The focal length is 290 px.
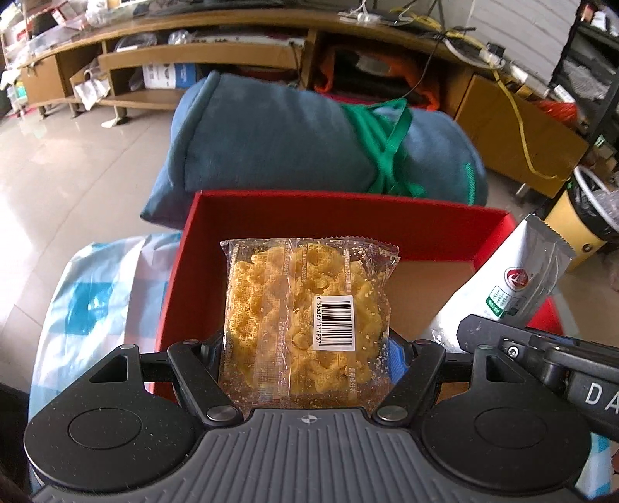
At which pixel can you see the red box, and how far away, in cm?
(348, 217), 22.7 cm

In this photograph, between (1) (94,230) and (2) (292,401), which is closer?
(2) (292,401)

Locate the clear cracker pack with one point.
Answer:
[306,325]

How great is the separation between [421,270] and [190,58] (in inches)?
30.13

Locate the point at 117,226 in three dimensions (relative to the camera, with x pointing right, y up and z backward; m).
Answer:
(-0.458, 0.083, -0.580)

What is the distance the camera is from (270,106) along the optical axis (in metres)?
0.248

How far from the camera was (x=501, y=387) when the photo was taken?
6.3 cm

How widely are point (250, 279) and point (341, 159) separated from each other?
175 mm

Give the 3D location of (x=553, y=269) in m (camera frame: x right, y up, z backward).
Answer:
(0.115, -0.004, -0.100)

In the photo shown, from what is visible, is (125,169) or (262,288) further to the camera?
(125,169)

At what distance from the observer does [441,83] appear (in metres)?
0.705

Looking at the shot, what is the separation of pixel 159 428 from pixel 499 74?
2.743 ft

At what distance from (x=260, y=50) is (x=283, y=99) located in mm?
437

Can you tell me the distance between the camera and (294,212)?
22.2cm

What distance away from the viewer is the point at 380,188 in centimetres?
27.5

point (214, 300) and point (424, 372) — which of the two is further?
point (214, 300)

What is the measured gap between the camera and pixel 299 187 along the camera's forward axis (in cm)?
23.6

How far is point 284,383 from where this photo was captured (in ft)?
0.339

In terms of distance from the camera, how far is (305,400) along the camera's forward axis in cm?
10.3
